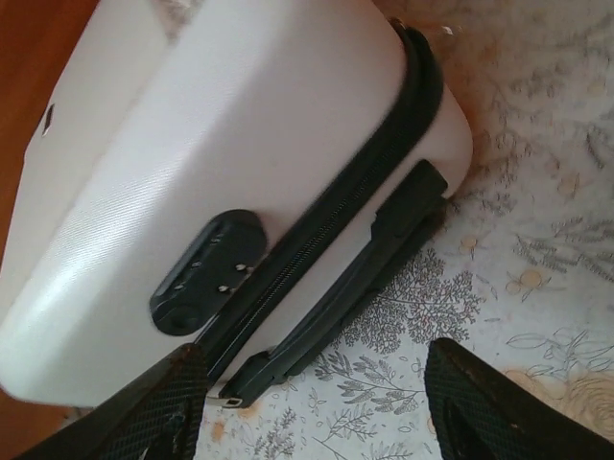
Starting at the black combination lock in the picture, which direction, right or left, leads horizontally to the black side handle? Answer: Right.
Which way should I slide the crop box to centre the black combination lock, right or left? Answer: Left.
